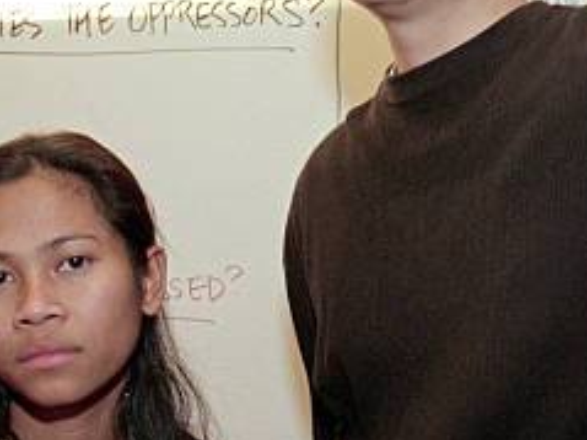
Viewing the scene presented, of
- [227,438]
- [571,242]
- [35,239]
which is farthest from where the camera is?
[227,438]

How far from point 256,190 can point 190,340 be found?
0.88 feet

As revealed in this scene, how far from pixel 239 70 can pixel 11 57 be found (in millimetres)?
385

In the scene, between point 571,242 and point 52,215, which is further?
point 52,215

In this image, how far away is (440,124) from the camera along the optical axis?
1.28m

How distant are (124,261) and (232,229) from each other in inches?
23.6

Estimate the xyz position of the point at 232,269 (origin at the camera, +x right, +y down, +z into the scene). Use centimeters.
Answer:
(-10, 8, 200)

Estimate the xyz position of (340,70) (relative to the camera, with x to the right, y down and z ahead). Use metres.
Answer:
(0.08, -0.25, 1.99)

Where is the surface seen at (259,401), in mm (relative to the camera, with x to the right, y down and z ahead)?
(-54, 295, 1966)

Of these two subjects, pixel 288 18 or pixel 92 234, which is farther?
pixel 288 18

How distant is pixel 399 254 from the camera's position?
124 centimetres

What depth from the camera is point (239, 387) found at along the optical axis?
197 centimetres

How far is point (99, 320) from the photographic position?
4.50ft

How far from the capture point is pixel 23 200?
54.9 inches

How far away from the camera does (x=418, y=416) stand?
1.18 meters

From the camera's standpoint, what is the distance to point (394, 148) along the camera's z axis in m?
1.31

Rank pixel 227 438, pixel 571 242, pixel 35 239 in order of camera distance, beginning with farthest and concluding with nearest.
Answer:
1. pixel 227 438
2. pixel 35 239
3. pixel 571 242

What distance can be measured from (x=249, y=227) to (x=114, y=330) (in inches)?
25.0

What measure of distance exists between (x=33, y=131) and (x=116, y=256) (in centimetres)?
73

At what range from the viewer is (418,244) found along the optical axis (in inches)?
48.3

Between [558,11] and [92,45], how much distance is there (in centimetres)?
97

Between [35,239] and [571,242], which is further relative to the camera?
[35,239]

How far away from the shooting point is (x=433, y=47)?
132 cm
